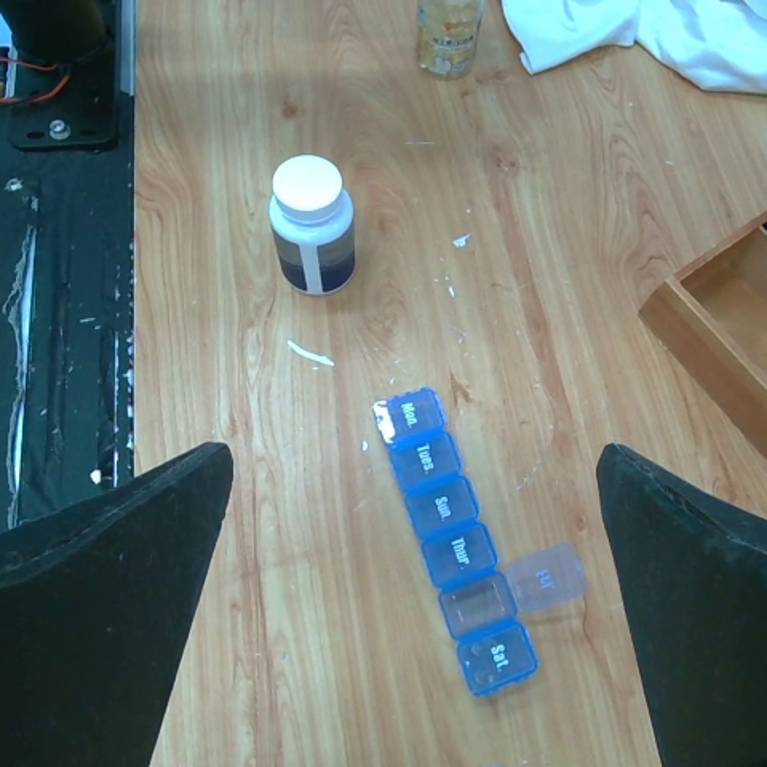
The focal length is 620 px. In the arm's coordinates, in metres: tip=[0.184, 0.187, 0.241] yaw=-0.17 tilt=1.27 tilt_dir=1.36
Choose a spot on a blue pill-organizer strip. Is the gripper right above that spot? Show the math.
Blue pill-organizer strip: at (460, 552)
Spot straight below the gripper: (379, 565)
Error right in the image ~ 0.044 m
Error up in the image ~ 0.005 m
Image right, in the arm's axes = (cos(yaw), sin(yaw)) = (cos(-0.17), sin(-0.17)) = (0.986, -0.169)
Image up, in the arm's axes = (-sin(yaw), cos(yaw)) = (0.169, 0.986)
Move = error right * image right + error up * image up = 0.044 * (0.986, -0.169) + 0.005 * (0.169, 0.986) = (0.044, -0.003) m
New position = tip + move = (0.184, 0.187) + (0.044, -0.003) = (0.228, 0.184) m
Length of the move = sqrt(0.044**2 + (-0.003)**2) = 0.044 m
Lined up (within 0.02 m)? 0.044 >= 0.02, so no
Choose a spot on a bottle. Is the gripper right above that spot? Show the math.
Bottle: at (310, 203)
Spot straight below the gripper: (379, 565)
Error right in the image ~ -0.048 m
Error up in the image ~ 0.185 m
Image right, in the arm's axes = (cos(yaw), sin(yaw)) = (cos(-0.17), sin(-0.17)) = (0.986, -0.169)
Image up, in the arm's axes = (-sin(yaw), cos(yaw)) = (0.169, 0.986)
Move = error right * image right + error up * image up = -0.048 * (0.986, -0.169) + 0.185 * (0.169, 0.986) = (-0.016, 0.191) m
New position = tip + move = (0.184, 0.187) + (-0.016, 0.191) = (0.168, 0.378) m
Length of the move = sqrt((-0.016)**2 + 0.191**2) = 0.192 m
Lined up (within 0.02 m)? 0.192 >= 0.02, so no
